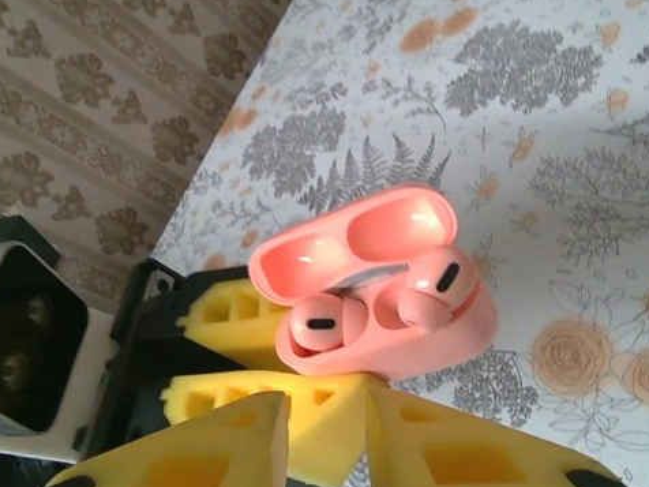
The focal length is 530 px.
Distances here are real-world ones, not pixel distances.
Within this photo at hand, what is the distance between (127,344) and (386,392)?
0.125 metres

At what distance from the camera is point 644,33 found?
0.334m

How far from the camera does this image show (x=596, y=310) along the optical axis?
28.5cm

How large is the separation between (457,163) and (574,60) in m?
0.105

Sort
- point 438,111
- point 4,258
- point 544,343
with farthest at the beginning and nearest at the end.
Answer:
point 438,111 → point 544,343 → point 4,258

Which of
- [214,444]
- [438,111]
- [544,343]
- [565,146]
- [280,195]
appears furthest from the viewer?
[280,195]

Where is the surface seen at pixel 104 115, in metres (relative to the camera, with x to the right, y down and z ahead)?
(-0.278, -0.162, 0.658)

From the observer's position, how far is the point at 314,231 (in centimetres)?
14.6

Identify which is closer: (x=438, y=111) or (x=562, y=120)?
(x=562, y=120)

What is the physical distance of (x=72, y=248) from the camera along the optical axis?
666 mm

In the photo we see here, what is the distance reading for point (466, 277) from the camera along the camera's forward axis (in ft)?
0.412

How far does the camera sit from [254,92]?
0.664 metres

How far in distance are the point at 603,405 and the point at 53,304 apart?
24.9 cm

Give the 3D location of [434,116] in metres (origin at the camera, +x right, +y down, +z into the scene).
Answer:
(0.090, -0.104, 0.430)

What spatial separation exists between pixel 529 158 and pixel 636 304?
0.120 m

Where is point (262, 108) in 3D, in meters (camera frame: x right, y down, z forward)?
(-0.075, -0.162, 0.631)

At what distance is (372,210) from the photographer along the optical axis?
14.1 centimetres

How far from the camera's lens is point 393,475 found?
0.213ft

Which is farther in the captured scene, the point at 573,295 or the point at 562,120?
the point at 562,120

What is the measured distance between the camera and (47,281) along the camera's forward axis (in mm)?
157

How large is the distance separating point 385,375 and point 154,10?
0.665 m

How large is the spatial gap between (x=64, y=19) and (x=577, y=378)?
641 millimetres

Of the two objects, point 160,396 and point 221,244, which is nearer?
point 160,396
